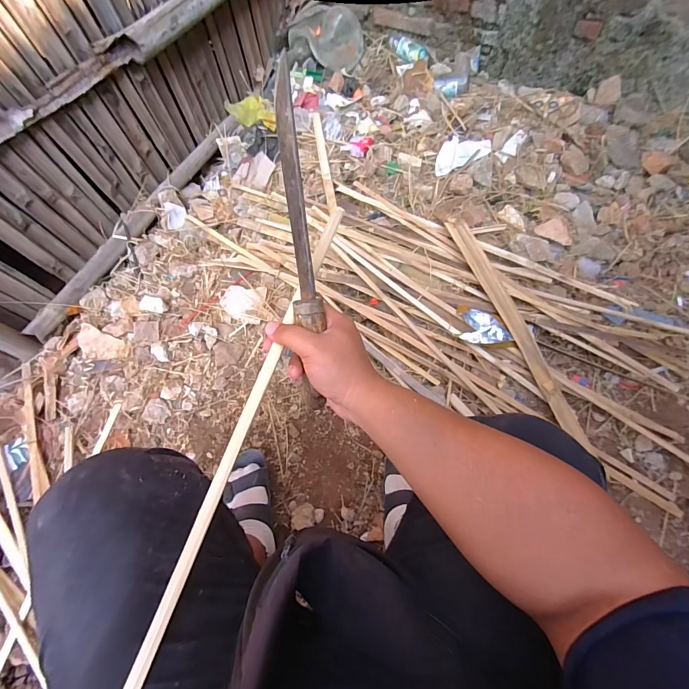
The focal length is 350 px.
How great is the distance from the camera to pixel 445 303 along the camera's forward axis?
0.812m

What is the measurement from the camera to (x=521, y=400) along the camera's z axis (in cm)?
77.6

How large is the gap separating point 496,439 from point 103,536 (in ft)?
1.155

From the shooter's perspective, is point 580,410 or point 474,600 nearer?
point 474,600

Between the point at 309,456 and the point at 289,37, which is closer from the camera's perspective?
the point at 309,456

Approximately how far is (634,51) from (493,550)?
4.757 ft

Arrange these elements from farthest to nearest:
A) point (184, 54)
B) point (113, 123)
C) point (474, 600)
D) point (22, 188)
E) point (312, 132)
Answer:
point (312, 132) → point (184, 54) → point (113, 123) → point (22, 188) → point (474, 600)

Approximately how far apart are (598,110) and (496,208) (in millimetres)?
502

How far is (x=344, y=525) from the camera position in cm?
70.3

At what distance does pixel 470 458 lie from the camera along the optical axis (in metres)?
0.273

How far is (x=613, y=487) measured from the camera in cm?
70.6

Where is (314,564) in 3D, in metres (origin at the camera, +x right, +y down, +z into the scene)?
(-0.024, 0.181, 0.288)

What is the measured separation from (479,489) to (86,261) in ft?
3.309

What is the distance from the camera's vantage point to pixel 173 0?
83.3 cm

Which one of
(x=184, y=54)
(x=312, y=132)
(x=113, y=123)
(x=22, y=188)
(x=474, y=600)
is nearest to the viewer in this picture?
(x=474, y=600)

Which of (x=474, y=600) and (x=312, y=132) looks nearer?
(x=474, y=600)

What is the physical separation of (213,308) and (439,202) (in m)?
0.676

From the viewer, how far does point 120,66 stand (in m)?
0.799

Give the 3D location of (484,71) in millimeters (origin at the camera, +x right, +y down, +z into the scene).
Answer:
(467, -910, 1169)

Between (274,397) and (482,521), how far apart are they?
0.606 metres

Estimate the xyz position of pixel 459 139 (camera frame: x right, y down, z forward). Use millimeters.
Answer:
(340, -606, 1037)

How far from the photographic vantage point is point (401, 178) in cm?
100.1

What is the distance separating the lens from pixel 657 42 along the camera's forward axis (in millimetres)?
991
